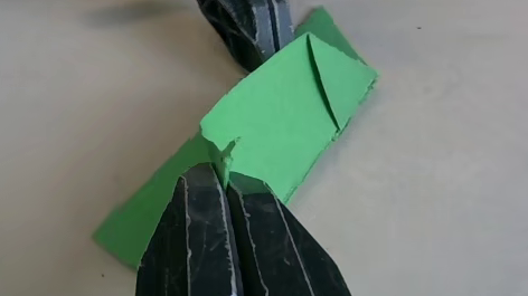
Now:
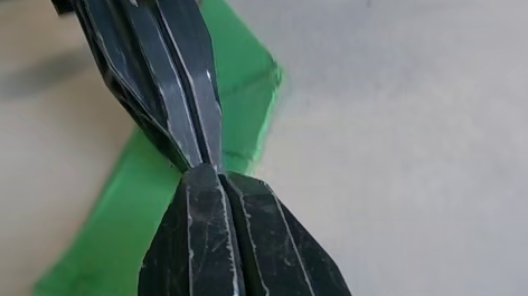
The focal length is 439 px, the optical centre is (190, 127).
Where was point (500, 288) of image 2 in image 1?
[498, 201]
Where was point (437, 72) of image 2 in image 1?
[452, 55]
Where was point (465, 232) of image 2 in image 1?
[472, 162]
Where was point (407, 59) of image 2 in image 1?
[428, 44]
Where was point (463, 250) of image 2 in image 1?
[470, 173]
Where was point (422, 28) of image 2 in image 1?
[441, 25]
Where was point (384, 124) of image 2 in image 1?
[408, 84]
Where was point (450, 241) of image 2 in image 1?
[459, 166]
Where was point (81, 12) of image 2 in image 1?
out of view
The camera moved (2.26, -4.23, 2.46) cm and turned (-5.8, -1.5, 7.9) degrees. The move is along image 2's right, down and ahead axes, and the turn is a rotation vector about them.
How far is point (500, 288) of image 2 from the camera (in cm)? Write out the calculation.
Same point in image 1: (498, 201)
Lens distortion: too large to triangulate
Depth ≈ 10.2 cm
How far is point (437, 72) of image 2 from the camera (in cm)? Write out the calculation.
Same point in image 1: (452, 55)
Lens distortion: small
With the camera's turn undone = (452, 55) rotated by (5.8, 1.5, -7.9) degrees = (459, -31)
Shift in y = -31 − 72 = -103 px
Pixels from centre = -31 − 127 = -158 px
Depth = (focal length × move down − pixels from centre × move ahead) / shift = (439 × (-4.23) − (-158) × 2.46) / (-103) = (-1856.97 − (-388.68)) / (-103) = -1468.29 / (-103) = 14.3 cm
